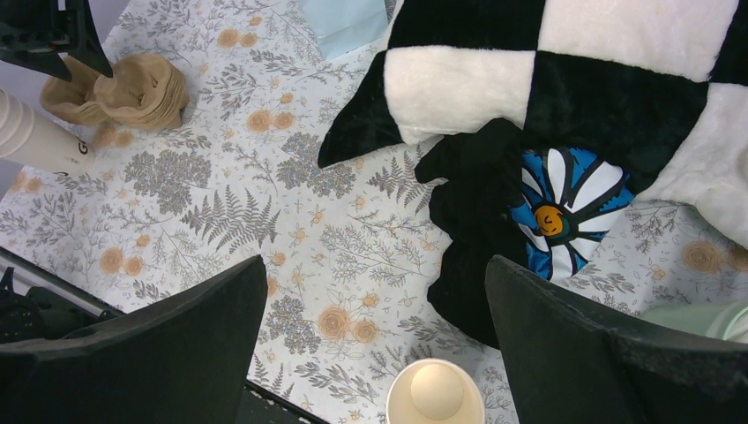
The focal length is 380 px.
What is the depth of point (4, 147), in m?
0.502
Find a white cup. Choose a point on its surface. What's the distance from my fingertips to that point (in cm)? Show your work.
Where the fingertips would meet: pixel (375, 263), depth ~ 14.9 cm
White cup: pixel (37, 145), depth ~ 53.1 cm
Ahead = object depth - fingertip depth = 53.1 - 14.9 = 38.2 cm
Right of the fingertips ~ -47.8 cm
Down from the fingertips ~ -11.8 cm
Distance = sqrt(ahead**2 + right**2 + down**2) = sqrt(38.2**2 + (-47.8)**2 + (-11.8)**2) = 62.3 cm
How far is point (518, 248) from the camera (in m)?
0.426
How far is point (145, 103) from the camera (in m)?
0.567
